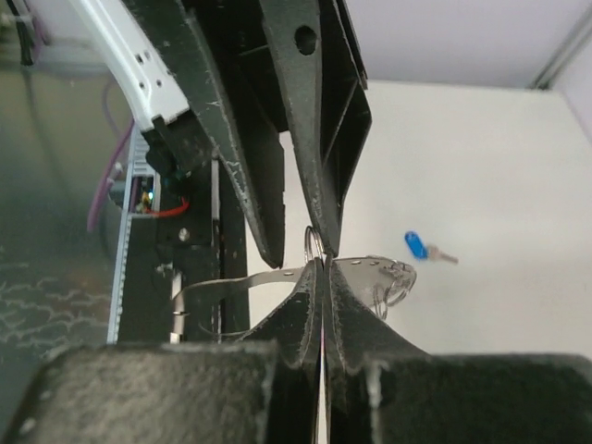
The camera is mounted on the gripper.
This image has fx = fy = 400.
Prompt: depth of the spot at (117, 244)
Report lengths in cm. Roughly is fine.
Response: Approx. 54 cm

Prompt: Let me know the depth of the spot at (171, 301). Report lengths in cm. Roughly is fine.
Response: Approx. 51 cm

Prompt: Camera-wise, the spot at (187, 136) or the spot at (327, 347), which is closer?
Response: The spot at (327, 347)

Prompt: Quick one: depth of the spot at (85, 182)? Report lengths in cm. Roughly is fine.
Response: Approx. 58 cm

